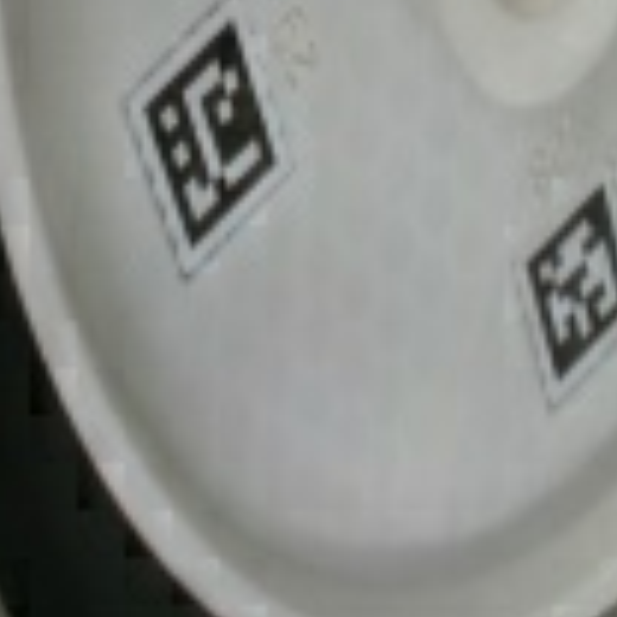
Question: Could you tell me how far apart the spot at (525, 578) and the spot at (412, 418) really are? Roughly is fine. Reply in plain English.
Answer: The straight-line distance between the spot at (525, 578) and the spot at (412, 418) is 32 millimeters.

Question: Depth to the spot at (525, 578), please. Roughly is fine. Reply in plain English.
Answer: The depth of the spot at (525, 578) is 200 millimeters.

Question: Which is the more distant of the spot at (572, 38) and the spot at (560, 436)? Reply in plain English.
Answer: In this photo, of the spot at (572, 38) and the spot at (560, 436), the more distant one is the spot at (560, 436).

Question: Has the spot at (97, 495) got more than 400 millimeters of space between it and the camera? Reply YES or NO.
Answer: NO

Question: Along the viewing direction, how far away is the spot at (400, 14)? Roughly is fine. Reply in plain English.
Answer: The range from the camera to the spot at (400, 14) is 171 millimeters.

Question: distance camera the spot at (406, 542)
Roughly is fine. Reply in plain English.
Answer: In this image, the depth of the spot at (406, 542) is roughly 195 millimeters.

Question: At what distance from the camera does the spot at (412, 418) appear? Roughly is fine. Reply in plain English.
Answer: From the viewpoint of this photo, the spot at (412, 418) is 191 millimeters away.

